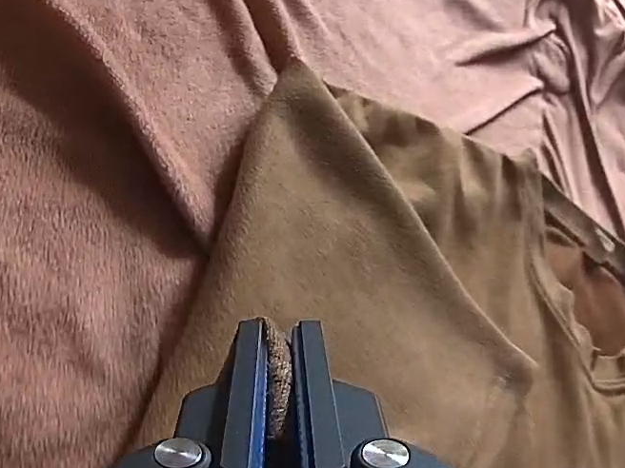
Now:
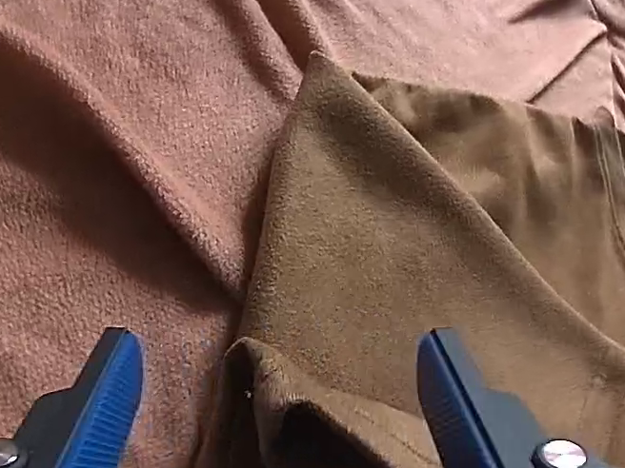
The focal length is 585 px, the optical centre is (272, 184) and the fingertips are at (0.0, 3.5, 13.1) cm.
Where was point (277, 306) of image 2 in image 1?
[243, 254]
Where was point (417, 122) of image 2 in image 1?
[369, 131]
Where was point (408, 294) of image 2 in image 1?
[346, 270]
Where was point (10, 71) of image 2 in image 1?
[35, 20]
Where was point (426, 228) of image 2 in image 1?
[367, 219]
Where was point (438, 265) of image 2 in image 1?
[374, 252]
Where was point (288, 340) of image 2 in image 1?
[249, 284]
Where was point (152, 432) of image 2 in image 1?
[120, 352]
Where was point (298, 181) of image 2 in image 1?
[268, 157]
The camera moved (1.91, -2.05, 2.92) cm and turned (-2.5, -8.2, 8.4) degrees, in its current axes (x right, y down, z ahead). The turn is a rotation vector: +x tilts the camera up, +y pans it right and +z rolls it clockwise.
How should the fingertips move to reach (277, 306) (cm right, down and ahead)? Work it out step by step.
Match in image 1: (243, 254)
Lens distortion: small
With the camera's turn undone = (243, 254) rotated by (2.5, 8.2, -8.4) degrees = (335, 226)
Disparity in y = 226 - 306 = -80 px
Pixels from centre = 226 - 184 = 42 px
Depth = (focal length * move down - pixels from centre * move ahead) / disparity = (585 * (-2.05) - 42 * 2.92) / (-80) = (-1199.25 - 122.64) / (-80) = -1321.89 / (-80) = 16.5 cm
Right of the camera = (x - centre x) * depth / focal length = (277 - 272) * 16.5 / 585 = 0.1 cm
Down from the camera = (y - centre y) * depth / focal length = (306 - 184) * 16.5 / 585 = 3.4 cm
Offset = (right, down, depth) - fingertips = (0.1, 3.4, 16.5) - (0.0, 3.5, 13.1) = (0.1, -0.1, 3.4) cm
Would the fingertips close on that exact spot? no
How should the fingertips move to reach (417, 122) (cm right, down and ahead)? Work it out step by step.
Match in image 1: (369, 131)
Lens distortion: small
With the camera's turn undone = (369, 131) rotated by (2.5, 8.2, -8.4) degrees = (447, 82)
Disparity in y = 82 - 122 = -40 px
Pixels from centre = 82 - 184 = -102 px
Depth = (focal length * move down - pixels from centre * move ahead) / disparity = (585 * (-2.05) - (-102) * 2.92) / (-40) = (-1199.25 - (-297.84)) / (-40) = -901.41 / (-40) = 22.5 cm
Right of the camera ≈ 5.8 cm
Down from the camera ≈ -2.5 cm
Offset = (right, down, depth) - fingertips = (5.8, -2.5, 22.5) - (0.0, 3.5, 13.1) = (5.8, -6.0, 9.4) cm
Would the fingertips close on that exact spot? no
